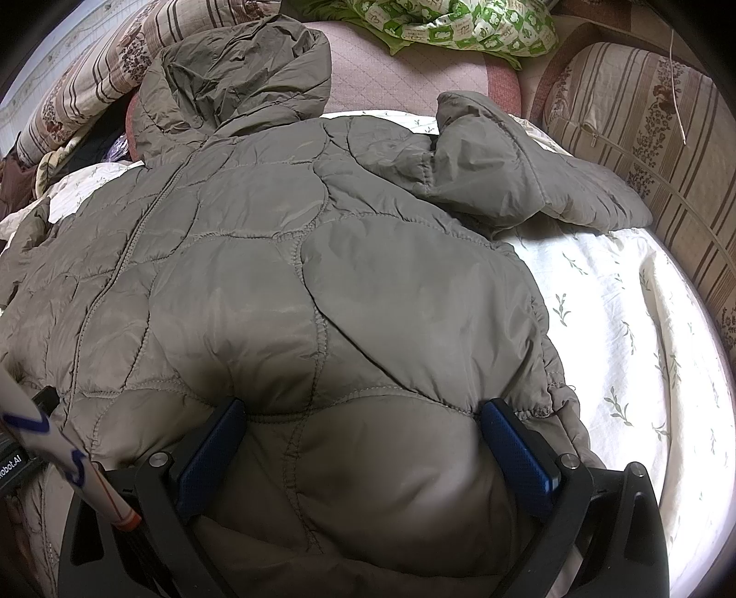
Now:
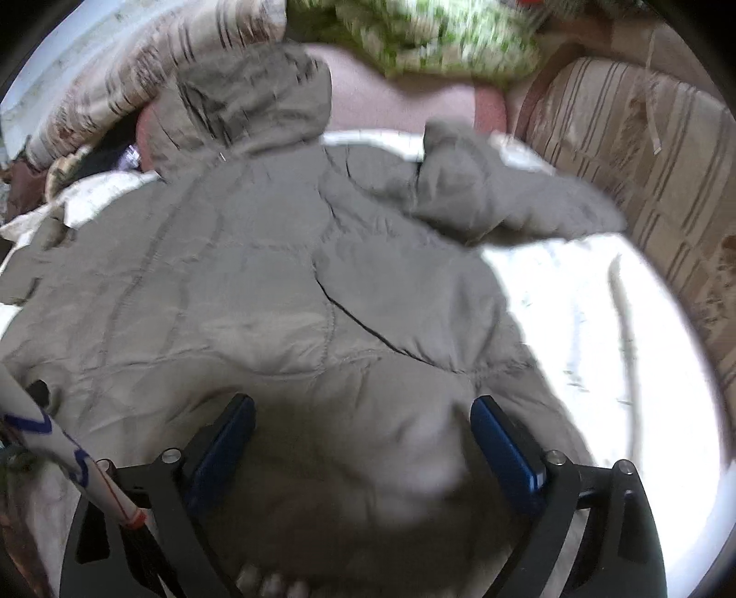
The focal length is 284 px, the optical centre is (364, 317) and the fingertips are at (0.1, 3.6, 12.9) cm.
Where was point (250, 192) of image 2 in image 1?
[235, 173]
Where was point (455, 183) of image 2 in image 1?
[481, 160]
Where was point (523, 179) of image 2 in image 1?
[553, 161]
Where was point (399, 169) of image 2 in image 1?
[410, 143]
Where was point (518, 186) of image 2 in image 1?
[551, 167]
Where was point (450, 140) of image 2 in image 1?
[469, 113]
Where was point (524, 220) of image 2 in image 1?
[563, 206]
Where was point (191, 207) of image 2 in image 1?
[169, 195]
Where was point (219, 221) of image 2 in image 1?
[197, 209]
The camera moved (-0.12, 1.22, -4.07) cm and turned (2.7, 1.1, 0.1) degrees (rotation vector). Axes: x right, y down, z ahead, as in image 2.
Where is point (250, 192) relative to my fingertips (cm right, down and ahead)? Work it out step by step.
Match in image 1: (235, 173)
Lens distortion: too large to triangulate
Depth ~ 24.3 cm
Right of the camera ~ -11.2 cm
Down from the camera ~ -12.3 cm
From the fingertips = (right, down, depth) - fingertips = (-11.2, -12.3, 24.3) - (0.1, 3.6, 12.9) = (-11.3, -15.9, 11.4) cm
Between the fingers? no
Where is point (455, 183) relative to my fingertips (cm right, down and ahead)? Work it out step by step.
Match in image 1: (481, 160)
Lens distortion: too large to triangulate
Depth ~ 18.3 cm
Right of the camera ~ 6.6 cm
Down from the camera ~ -9.8 cm
From the fingertips = (right, down, depth) - fingertips = (6.6, -9.8, 18.3) - (0.1, 3.6, 12.9) = (6.5, -13.4, 5.4) cm
Between the fingers? no
